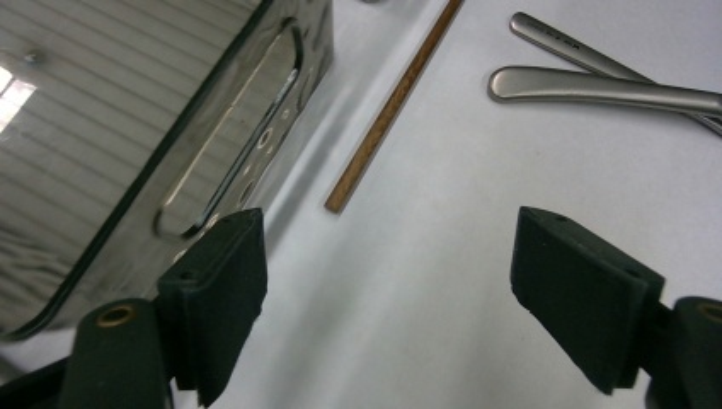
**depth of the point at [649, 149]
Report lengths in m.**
0.185 metres

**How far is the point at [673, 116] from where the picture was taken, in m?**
0.189 metres

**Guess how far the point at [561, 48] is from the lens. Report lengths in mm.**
192 millimetres

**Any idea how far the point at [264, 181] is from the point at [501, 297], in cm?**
12.0 centimetres

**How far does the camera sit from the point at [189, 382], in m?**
0.068 metres

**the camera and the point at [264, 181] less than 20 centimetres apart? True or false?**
True

